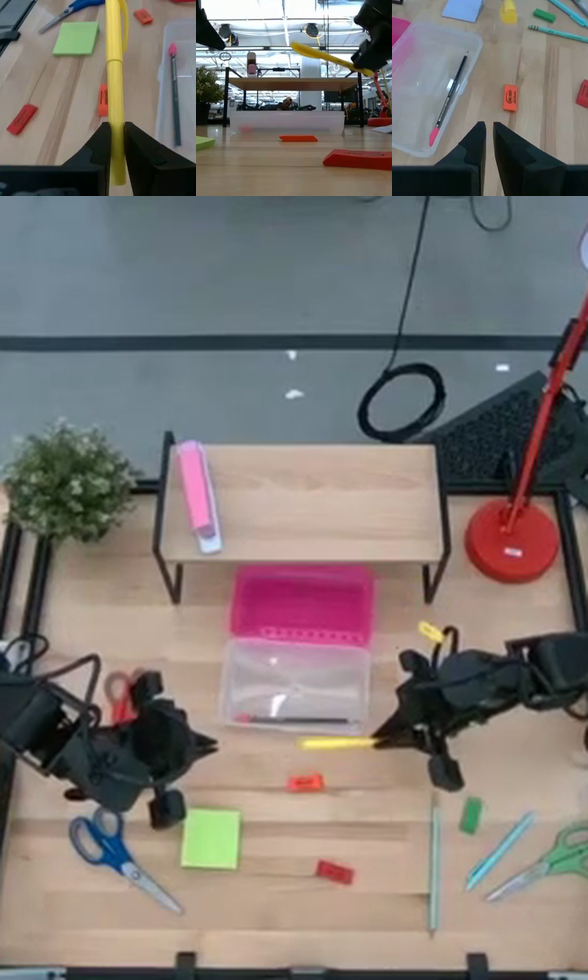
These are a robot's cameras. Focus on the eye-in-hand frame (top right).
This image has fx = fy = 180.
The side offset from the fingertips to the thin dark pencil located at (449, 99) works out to 4.8 centimeters to the left.
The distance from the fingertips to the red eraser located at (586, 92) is 23.8 centimeters.
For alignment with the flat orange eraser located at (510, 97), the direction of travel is right.
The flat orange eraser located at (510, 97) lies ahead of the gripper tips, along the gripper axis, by 15.8 centimeters.
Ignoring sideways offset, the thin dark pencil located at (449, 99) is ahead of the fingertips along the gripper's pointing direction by 15.2 centimeters.
